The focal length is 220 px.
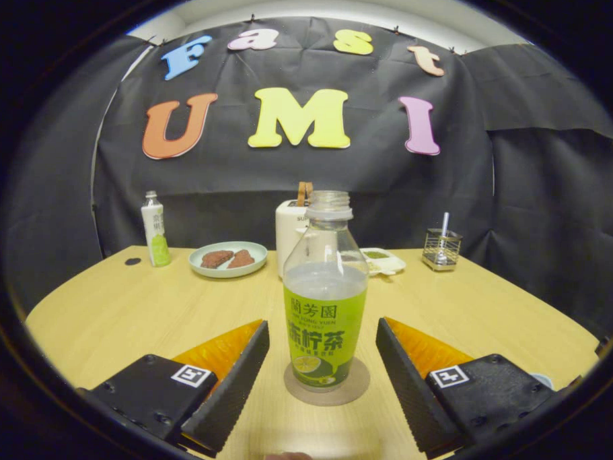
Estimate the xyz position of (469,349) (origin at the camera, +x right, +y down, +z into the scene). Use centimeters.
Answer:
(22.8, 19.2, 19.1)

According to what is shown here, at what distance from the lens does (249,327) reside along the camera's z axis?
0.130 metres

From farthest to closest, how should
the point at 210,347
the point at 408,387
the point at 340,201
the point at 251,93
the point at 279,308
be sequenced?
the point at 251,93
the point at 279,308
the point at 340,201
the point at 210,347
the point at 408,387

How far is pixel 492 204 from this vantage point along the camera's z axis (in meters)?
0.710

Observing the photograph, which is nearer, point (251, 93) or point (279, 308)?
point (279, 308)

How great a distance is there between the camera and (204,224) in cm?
65.7

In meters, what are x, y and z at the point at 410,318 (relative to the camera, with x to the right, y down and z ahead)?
(0.166, 0.163, 0.291)

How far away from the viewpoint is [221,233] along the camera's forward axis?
66.8 cm

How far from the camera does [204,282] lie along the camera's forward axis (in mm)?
390

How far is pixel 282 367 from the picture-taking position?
19.3cm

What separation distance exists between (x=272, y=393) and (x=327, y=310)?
0.138m

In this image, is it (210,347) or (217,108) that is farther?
(217,108)

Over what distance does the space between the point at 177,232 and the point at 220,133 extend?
0.400m

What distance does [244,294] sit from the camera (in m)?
0.361

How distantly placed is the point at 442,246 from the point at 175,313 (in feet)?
1.929

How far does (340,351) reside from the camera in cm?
13.7

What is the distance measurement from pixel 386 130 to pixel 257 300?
69.1 cm
